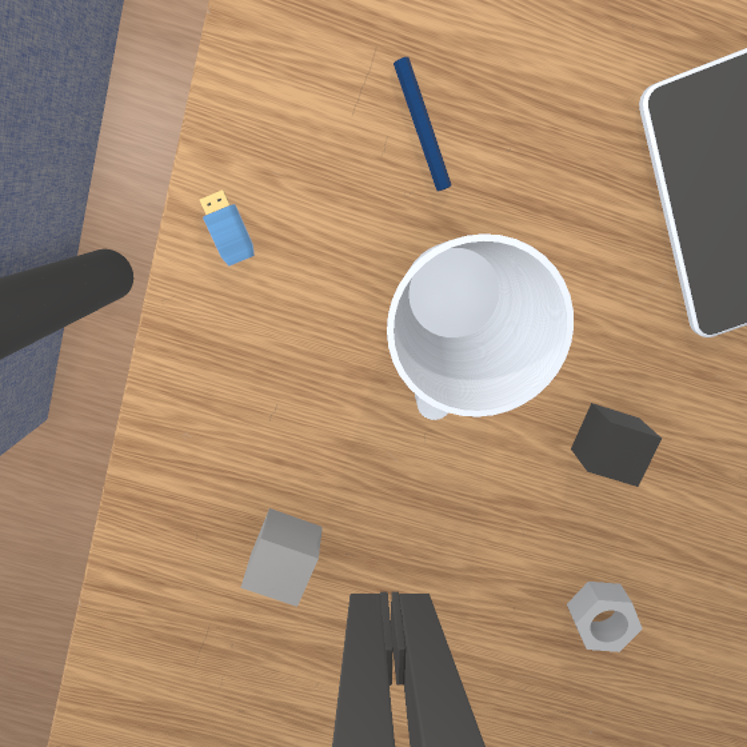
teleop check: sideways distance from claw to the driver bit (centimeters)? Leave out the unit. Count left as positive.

-3.2

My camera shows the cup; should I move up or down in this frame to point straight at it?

up

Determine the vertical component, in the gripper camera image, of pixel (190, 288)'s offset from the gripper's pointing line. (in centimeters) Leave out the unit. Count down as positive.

-3.6

